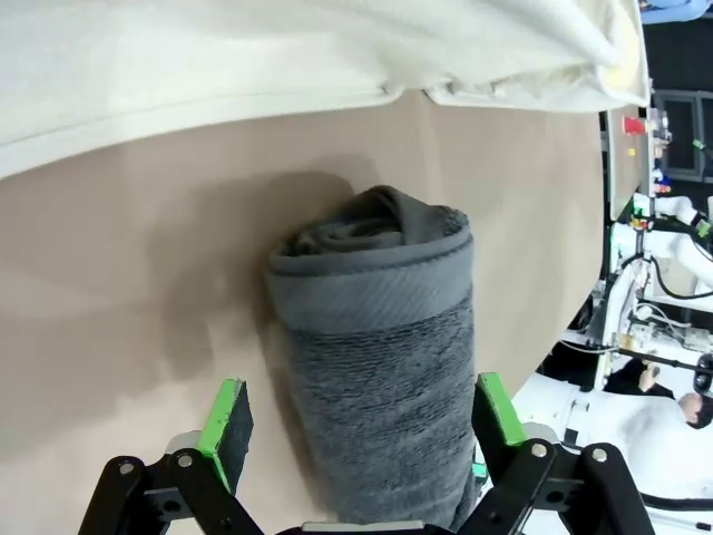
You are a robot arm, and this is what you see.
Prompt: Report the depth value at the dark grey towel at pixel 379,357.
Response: About 5.7 inches.

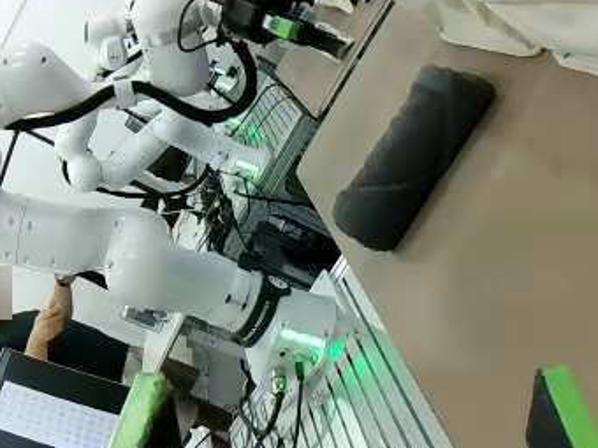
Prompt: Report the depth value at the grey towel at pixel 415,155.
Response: About 25.7 inches.

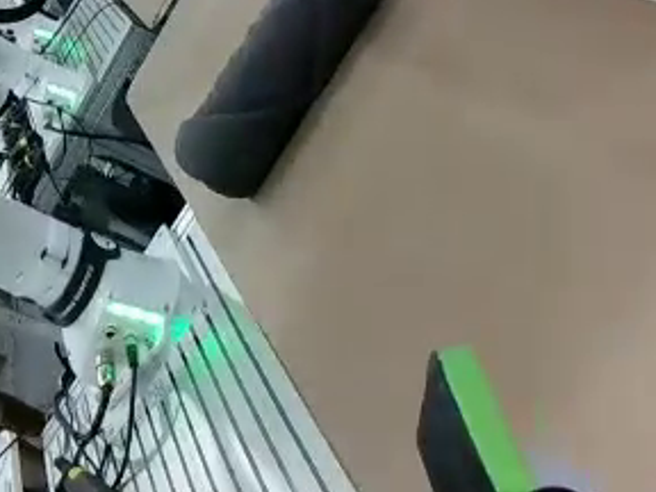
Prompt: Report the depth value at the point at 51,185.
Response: About 81.5 inches.

